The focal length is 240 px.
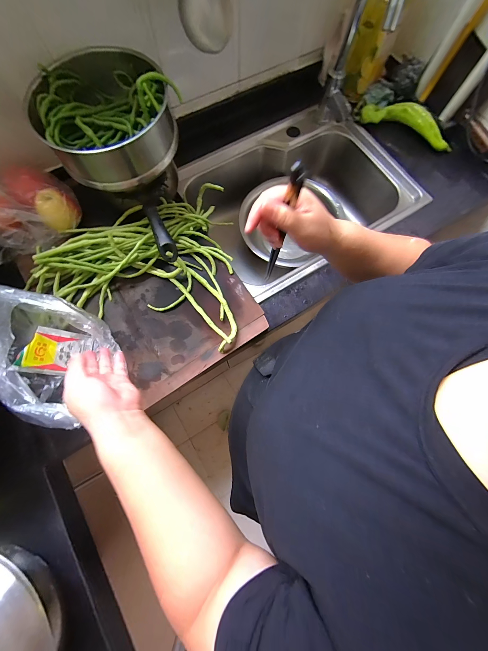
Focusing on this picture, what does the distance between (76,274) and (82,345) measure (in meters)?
0.160

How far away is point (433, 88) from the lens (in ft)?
2.121

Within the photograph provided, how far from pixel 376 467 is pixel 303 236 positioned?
22.4cm

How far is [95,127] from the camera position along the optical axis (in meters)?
0.431

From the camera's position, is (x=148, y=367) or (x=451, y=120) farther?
(x=451, y=120)

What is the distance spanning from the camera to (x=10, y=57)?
1.367 feet

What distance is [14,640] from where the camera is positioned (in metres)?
0.315

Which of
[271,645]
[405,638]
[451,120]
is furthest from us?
[451,120]

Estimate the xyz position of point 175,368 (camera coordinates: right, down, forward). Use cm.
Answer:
(-13.7, 8.5, 48.4)

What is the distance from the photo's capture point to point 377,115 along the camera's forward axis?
0.680 meters

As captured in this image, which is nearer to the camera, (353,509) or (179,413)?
(353,509)

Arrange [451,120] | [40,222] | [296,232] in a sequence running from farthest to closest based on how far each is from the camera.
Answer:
[451,120]
[40,222]
[296,232]

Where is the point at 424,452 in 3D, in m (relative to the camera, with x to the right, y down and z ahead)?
(0.112, 0.079, 0.152)

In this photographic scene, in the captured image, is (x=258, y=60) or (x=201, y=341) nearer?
(x=201, y=341)

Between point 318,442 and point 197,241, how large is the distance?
464mm

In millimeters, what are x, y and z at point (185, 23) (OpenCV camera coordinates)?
(-102, -526, 426)

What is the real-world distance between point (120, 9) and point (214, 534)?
94.3 centimetres

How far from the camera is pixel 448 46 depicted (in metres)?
0.613

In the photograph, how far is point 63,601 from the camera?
0.393 meters

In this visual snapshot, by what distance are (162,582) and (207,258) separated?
488 millimetres

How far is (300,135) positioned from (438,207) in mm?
461

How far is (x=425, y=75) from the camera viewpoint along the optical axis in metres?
0.649

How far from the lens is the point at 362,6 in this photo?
0.507 meters
